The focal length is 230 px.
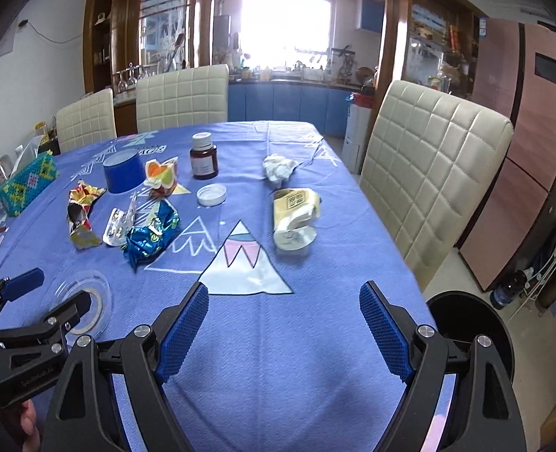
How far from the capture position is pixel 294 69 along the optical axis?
2819 mm

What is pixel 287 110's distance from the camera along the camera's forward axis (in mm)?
2880

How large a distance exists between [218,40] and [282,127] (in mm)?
3261

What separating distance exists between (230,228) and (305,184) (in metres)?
0.144

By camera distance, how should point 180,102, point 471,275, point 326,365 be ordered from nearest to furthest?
point 326,365 < point 180,102 < point 471,275

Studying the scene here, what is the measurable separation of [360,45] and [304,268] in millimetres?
3905

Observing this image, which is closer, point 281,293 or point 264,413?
point 264,413

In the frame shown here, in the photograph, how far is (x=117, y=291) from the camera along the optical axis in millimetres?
177

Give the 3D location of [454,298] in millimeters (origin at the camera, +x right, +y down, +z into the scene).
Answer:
(275, 113, 262)

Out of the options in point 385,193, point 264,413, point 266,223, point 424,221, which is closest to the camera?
point 264,413

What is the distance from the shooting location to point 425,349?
0.059 metres

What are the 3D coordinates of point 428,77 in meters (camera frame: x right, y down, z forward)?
(1.361, -1.369, 1.393)

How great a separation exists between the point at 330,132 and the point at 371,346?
335.7cm

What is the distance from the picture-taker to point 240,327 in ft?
0.539

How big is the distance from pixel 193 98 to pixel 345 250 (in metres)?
0.799

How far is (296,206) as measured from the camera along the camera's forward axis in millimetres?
240

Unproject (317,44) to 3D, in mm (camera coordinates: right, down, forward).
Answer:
(578, -2736, 2582)

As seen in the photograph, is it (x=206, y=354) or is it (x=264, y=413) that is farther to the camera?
(x=206, y=354)

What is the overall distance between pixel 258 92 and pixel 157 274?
311.9 centimetres

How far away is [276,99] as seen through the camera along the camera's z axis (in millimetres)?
2773

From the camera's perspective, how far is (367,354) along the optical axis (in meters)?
0.145

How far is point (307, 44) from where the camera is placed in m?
2.582

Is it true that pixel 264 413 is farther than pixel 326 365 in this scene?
No
